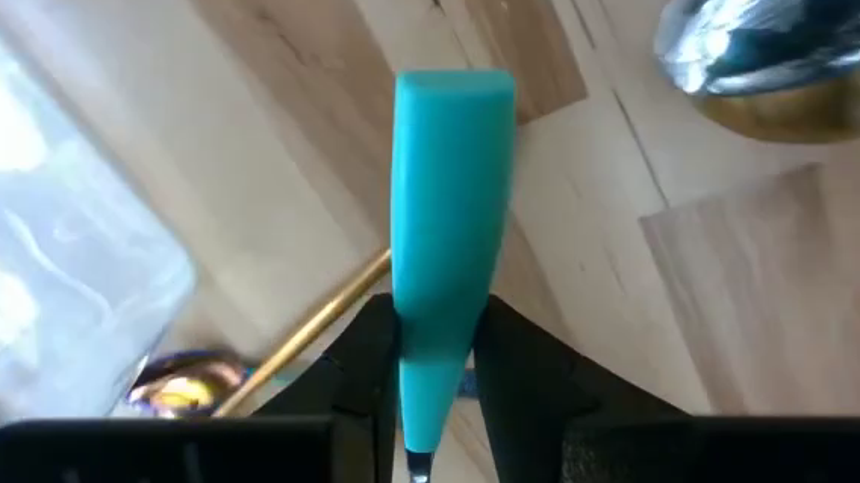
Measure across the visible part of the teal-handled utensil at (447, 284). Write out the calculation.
Actual size: about 1.7 cm
Edge pixels: (393, 283), (489, 286)
Size in pixels = sqrt((489 - 393)^2 + (286 - 283)^2) = 96 px
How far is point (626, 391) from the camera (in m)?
0.064
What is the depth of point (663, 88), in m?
0.127
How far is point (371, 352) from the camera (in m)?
0.076
